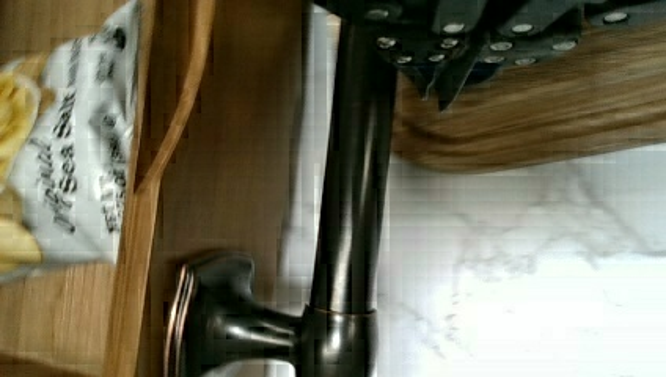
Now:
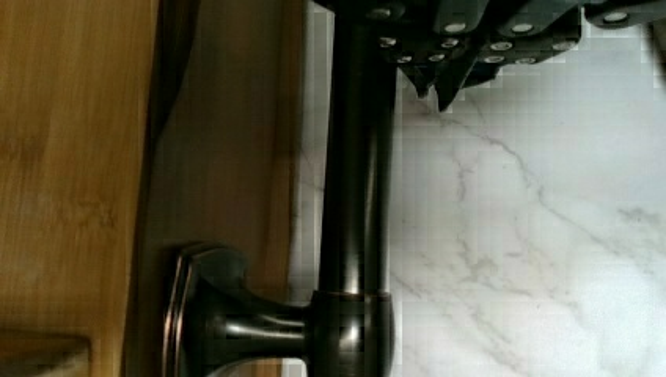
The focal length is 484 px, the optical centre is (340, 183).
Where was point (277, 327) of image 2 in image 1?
moved
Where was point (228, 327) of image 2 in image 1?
moved
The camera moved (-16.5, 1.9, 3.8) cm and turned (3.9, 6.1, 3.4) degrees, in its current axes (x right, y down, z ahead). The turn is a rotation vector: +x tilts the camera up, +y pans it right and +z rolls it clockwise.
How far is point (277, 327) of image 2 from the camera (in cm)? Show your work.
In image 1: it moved, so can't triangulate
Depth by eye ≈ 13.1 cm
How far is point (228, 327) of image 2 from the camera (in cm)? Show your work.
In image 1: it moved, so can't triangulate
Depth by eye ≈ 12.8 cm
